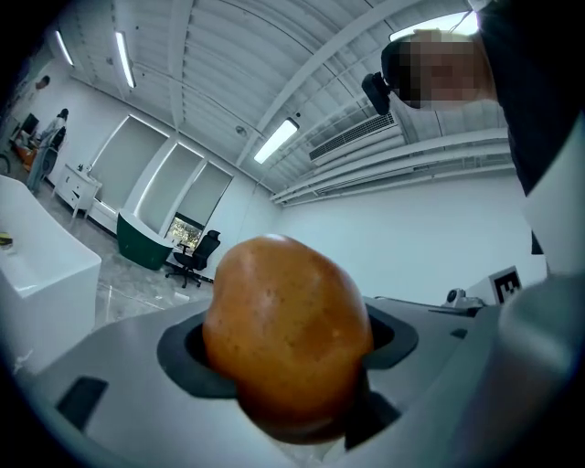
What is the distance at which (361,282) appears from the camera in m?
1.390

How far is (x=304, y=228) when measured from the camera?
8.717 feet

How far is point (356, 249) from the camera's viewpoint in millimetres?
1644

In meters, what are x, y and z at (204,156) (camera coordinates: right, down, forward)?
(-2.085, -1.764, 2.677)

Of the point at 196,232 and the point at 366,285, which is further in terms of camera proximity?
the point at 196,232

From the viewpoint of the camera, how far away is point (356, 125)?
48.85 inches

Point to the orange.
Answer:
[285,330]

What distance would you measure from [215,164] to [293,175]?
190.2 centimetres

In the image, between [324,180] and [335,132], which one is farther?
[324,180]

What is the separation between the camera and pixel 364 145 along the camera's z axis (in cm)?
140.5

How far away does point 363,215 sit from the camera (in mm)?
1807

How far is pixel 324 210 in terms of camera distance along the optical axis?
8.091ft

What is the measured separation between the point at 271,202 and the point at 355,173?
2433mm

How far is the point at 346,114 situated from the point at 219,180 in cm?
292.1

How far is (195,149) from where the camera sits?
2539 millimetres

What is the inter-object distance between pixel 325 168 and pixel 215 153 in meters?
2.426

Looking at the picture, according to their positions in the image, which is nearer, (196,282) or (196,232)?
(196,282)

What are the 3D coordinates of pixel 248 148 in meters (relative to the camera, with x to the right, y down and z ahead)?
(-0.824, -1.527, 2.239)
